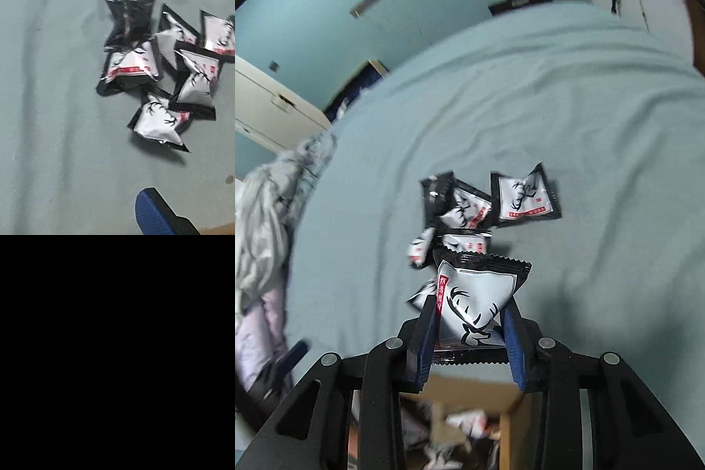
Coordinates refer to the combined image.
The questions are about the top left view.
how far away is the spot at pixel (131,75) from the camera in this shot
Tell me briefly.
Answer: I'd estimate 8.9 inches.
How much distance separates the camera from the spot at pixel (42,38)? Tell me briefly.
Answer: It's 10.5 inches away.
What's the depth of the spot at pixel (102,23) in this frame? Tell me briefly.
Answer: 11.2 inches, roughly.
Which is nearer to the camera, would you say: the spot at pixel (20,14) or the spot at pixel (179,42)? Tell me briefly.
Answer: The spot at pixel (179,42) is closer.
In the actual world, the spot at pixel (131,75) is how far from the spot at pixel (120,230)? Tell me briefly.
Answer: Estimated: 5.0 inches.
